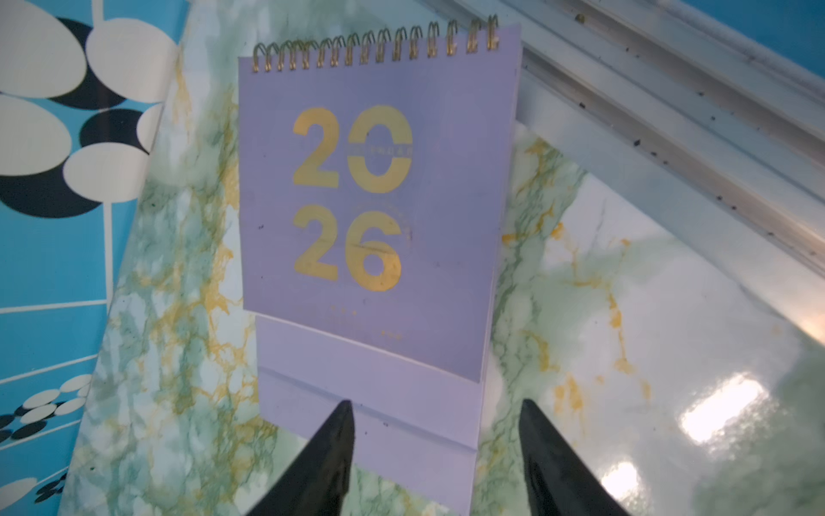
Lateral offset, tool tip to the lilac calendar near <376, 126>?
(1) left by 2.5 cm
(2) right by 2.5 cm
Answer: 1
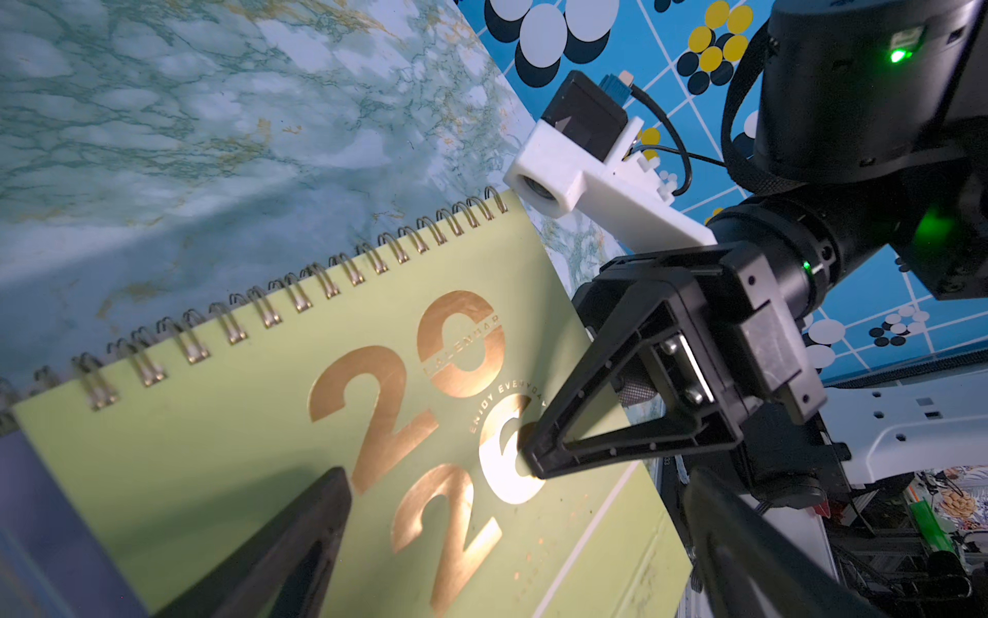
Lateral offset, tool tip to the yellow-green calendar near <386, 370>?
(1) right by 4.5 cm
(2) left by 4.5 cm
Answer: 2
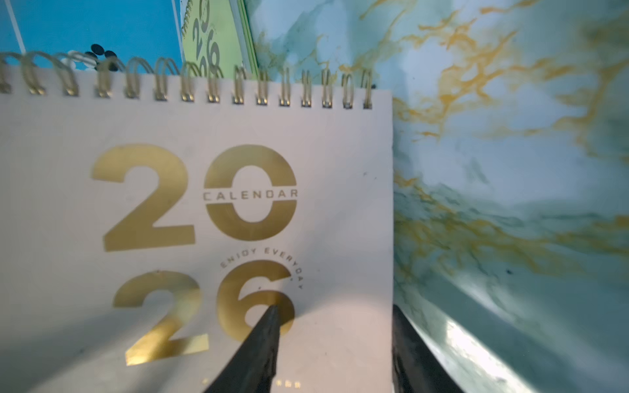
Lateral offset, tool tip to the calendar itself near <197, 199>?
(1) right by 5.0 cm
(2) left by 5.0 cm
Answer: 2
